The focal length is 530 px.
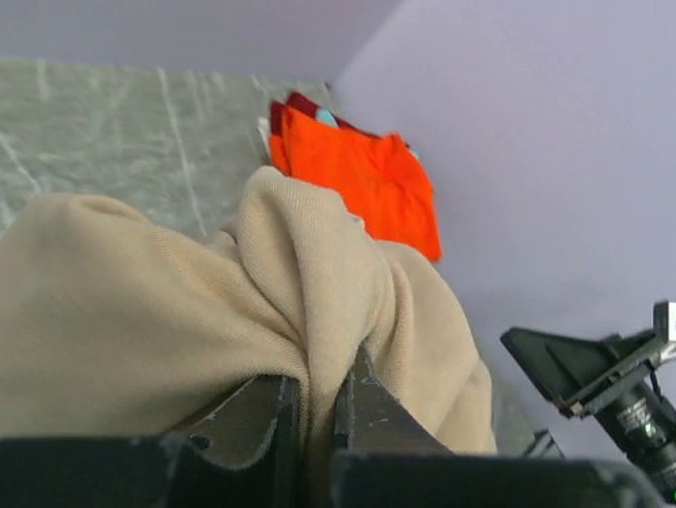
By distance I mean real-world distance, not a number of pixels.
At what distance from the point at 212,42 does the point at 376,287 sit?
0.679m

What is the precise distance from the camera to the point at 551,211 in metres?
0.776

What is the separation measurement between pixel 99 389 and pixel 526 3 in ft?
2.613

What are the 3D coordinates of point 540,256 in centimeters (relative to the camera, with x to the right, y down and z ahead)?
(30.8, 0.3, 79.8)

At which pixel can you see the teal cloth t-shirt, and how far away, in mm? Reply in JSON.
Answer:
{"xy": [326, 118], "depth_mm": 766}

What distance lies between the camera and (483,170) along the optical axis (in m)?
0.831

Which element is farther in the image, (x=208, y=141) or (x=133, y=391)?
(x=208, y=141)

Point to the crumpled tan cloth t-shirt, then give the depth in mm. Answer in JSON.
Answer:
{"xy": [122, 307], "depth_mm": 121}

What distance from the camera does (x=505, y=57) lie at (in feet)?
2.556

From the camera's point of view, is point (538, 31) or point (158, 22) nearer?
point (158, 22)

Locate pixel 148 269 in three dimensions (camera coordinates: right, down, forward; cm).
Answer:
(-4.3, 0.4, 12.2)

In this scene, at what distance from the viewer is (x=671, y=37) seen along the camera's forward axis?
2.119 ft

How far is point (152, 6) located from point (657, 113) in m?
0.627

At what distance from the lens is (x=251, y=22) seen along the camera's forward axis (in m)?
0.733

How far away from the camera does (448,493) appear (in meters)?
0.031

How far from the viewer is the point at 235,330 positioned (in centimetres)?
11.5

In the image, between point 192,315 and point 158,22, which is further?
point 158,22

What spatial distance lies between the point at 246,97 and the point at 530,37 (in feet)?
1.355

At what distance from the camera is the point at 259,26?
0.749 metres
